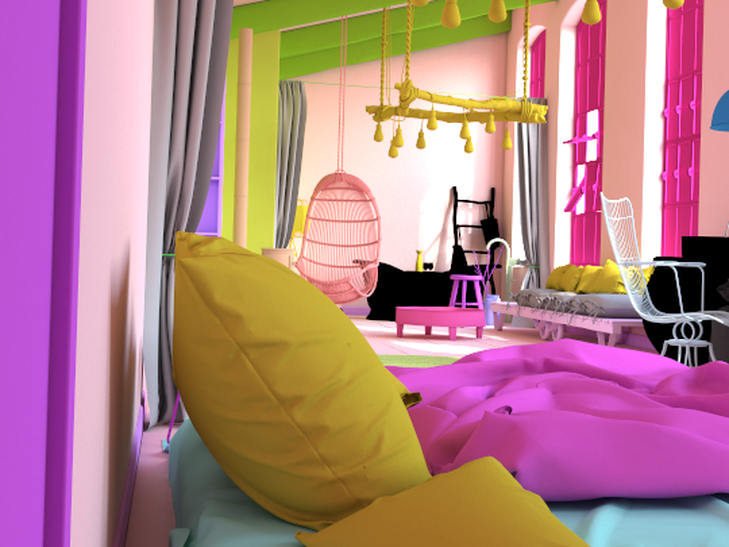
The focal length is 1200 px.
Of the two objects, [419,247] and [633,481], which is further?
[419,247]

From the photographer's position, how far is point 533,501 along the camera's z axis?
7.37 ft

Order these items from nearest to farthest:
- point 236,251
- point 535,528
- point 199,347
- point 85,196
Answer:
point 85,196 < point 535,528 < point 199,347 < point 236,251

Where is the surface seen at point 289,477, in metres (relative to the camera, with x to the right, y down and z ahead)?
(-0.15, 0.41, 2.41)

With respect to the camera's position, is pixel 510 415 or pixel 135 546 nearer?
pixel 510 415

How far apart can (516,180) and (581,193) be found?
216cm

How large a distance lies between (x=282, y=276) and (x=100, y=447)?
60 cm

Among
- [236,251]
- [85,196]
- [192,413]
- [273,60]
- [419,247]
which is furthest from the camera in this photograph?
[419,247]

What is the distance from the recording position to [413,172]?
1586 cm

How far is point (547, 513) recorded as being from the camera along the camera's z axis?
222 centimetres

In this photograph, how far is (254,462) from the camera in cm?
243

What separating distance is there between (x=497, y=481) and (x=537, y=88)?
1350cm

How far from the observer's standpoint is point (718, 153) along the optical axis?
9.72 m

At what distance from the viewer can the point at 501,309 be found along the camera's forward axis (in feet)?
42.7

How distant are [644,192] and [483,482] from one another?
9.40 m

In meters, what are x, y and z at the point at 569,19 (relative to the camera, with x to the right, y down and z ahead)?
(2.36, -2.93, 13.72)

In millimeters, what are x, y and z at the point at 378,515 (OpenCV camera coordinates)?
(27, 450, 2242)

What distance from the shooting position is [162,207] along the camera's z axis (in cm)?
539

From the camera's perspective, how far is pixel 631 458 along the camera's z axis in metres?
2.67

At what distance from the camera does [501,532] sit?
83.2 inches

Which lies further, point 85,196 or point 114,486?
point 114,486

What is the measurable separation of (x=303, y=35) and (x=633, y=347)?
515cm

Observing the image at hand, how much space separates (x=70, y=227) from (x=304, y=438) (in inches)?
46.0
